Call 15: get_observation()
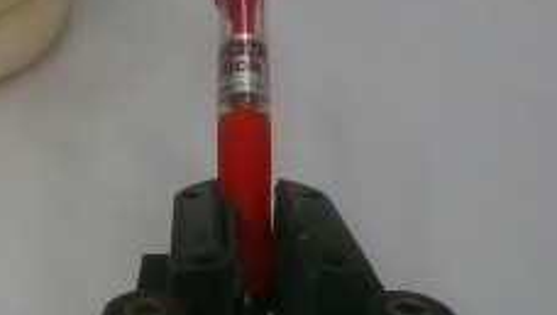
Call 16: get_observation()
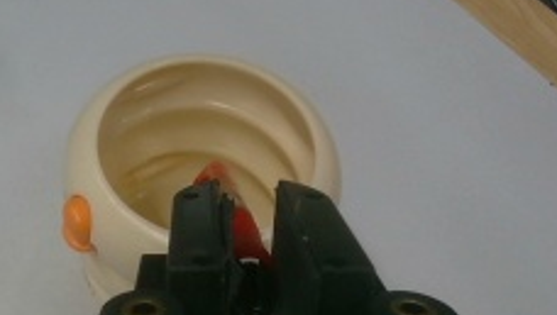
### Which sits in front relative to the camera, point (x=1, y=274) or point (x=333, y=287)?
Point (x=333, y=287).

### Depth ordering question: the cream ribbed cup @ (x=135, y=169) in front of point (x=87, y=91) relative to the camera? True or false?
True.

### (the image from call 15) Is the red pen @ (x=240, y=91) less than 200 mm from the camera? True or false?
True.

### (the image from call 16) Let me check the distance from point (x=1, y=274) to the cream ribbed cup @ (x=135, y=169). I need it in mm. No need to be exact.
91 mm.

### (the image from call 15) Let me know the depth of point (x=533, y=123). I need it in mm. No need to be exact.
267 mm.

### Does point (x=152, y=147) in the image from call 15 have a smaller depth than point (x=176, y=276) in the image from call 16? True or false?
False.

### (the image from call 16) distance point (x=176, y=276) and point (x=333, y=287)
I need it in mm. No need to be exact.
22 mm.

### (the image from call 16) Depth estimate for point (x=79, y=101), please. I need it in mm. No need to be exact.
309 mm.

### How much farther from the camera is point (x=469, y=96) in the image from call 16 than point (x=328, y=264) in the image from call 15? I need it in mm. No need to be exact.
299 mm.

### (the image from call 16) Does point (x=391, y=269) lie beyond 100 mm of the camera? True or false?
True.

